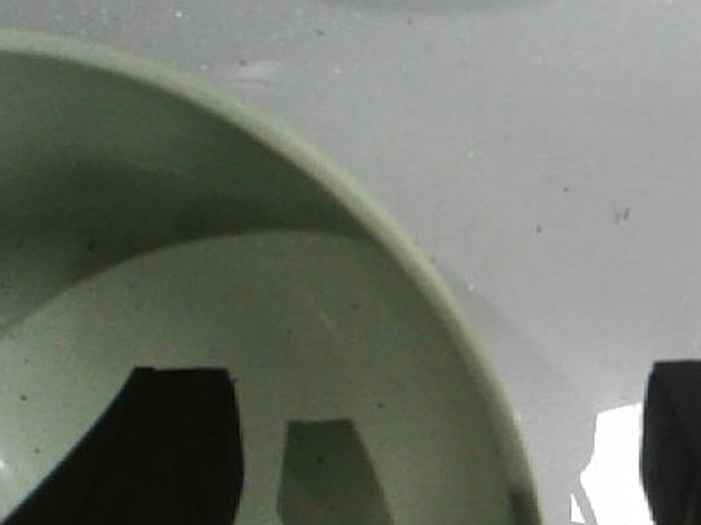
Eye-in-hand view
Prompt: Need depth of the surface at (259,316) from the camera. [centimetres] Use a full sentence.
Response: Looking through the camera, the surface at (259,316) is about 16.3 cm away.

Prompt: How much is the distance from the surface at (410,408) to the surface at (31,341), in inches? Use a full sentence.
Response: The surface at (31,341) lies at a distance from the surface at (410,408) of about 2.9 in.

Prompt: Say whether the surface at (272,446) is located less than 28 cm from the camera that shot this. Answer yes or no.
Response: yes

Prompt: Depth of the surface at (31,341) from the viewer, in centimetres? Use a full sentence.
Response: The estimated depth of the surface at (31,341) from the camera is 17.2 cm.

